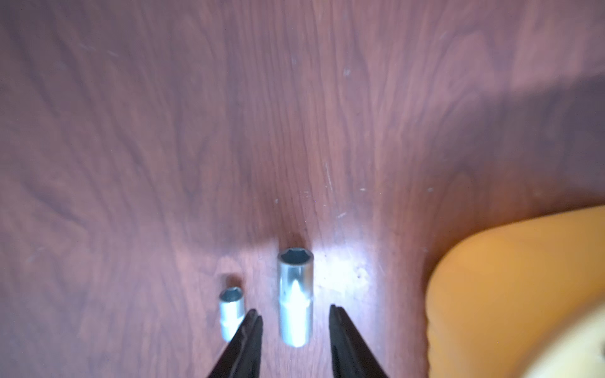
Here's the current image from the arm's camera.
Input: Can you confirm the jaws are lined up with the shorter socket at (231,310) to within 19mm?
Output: no
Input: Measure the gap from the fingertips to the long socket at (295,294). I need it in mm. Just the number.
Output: 16
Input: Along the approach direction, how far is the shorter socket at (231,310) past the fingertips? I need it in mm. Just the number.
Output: 16
